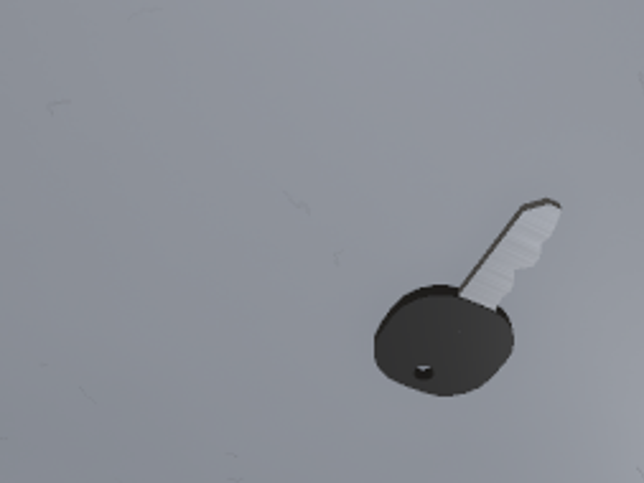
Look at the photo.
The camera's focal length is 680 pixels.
- please estimate depth for the key @ [462, 316]
Answer in a sentence.
- The range from the camera to the key @ [462, 316] is 12.1 centimetres.
- Tell me the distance from the viewpoint to the surface at [411, 387]. Answer in a sentence.
- Relative to the camera, the surface at [411, 387] sits at a depth of 13.3 centimetres.
- Estimate how far the key @ [462, 316] lies from the surface at [215, 240] in the physical scene. Answer in a sentence.
- The actual distance between the surface at [215, 240] and the key @ [462, 316] is close to 4.6 centimetres.
- What depth would a depth sensor at the camera report for the surface at [240, 169]? Answer in a sentence.
- Measured from the camera, the surface at [240, 169] is 11.1 centimetres away.
- From where the camera stands, is the surface at [126, 123] or the surface at [502, 402] closer? Answer in a sentence.
- Measured from the camera, the closer of the surface at [126, 123] and the surface at [502, 402] is the surface at [126, 123].
- The surface at [502, 402] from the surface at [411, 387], distance? Answer in a sentence.
- distance from the surface at [502, 402] to the surface at [411, 387] is roughly 2.1 centimetres
